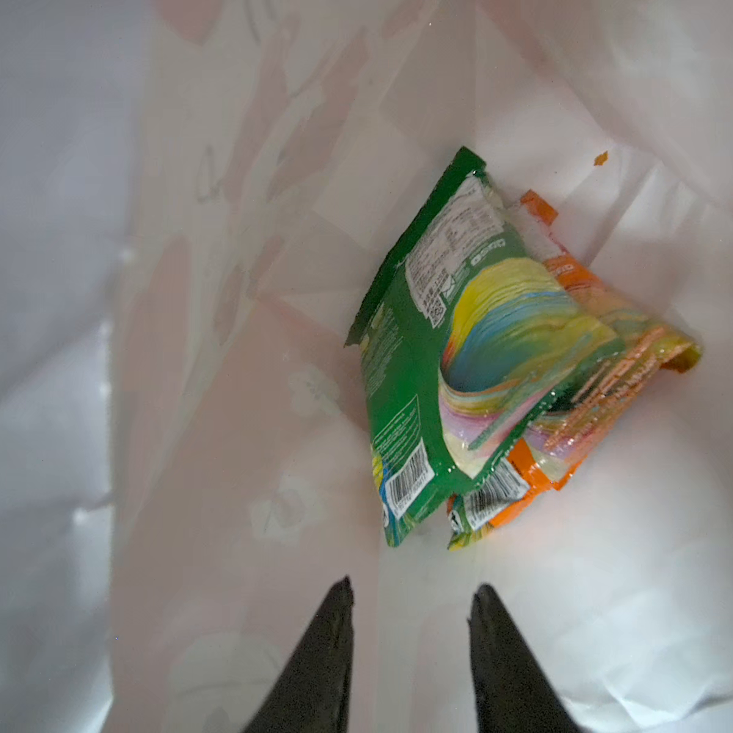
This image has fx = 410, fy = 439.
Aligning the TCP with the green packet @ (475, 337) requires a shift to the right.
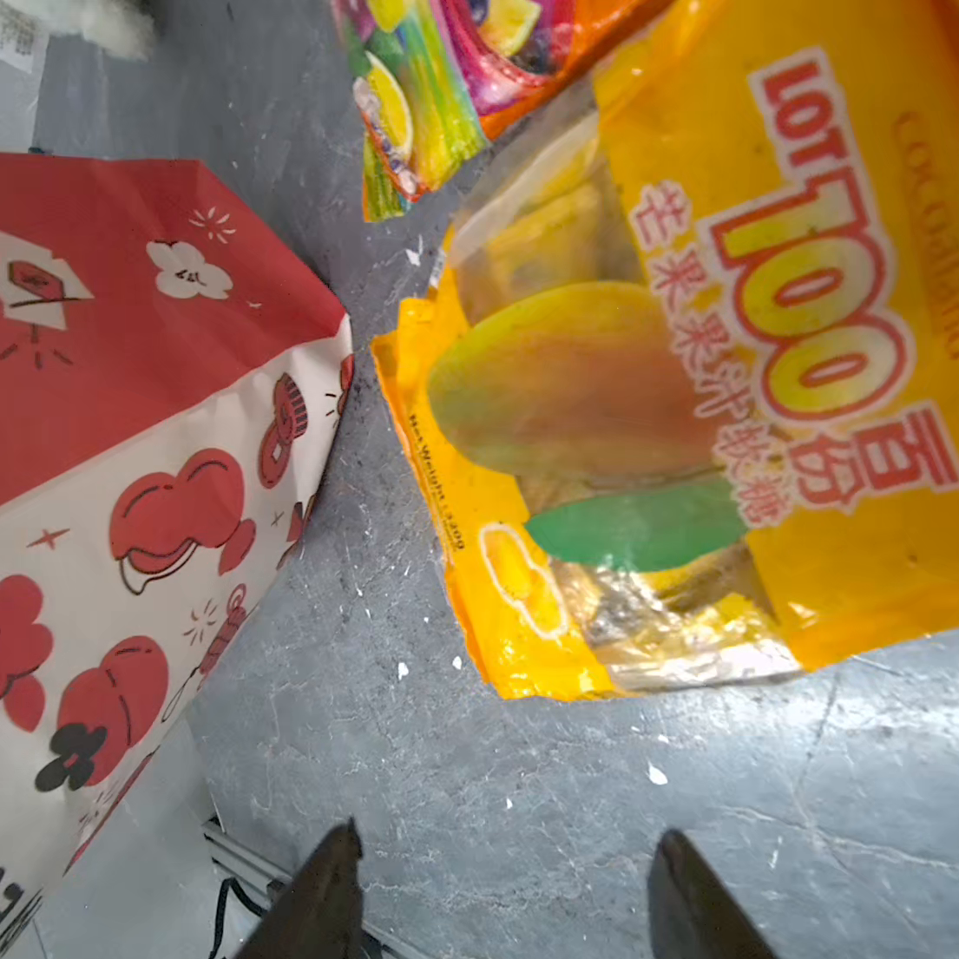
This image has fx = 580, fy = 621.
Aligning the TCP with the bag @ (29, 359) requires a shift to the left.
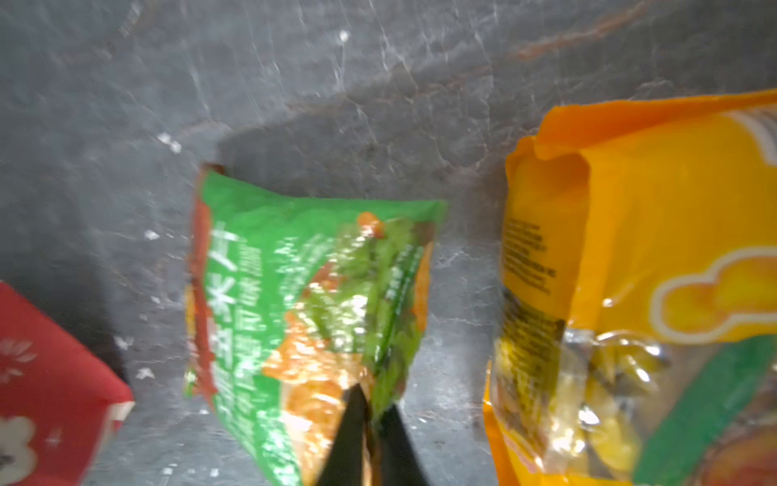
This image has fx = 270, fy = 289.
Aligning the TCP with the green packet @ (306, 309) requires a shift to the left.
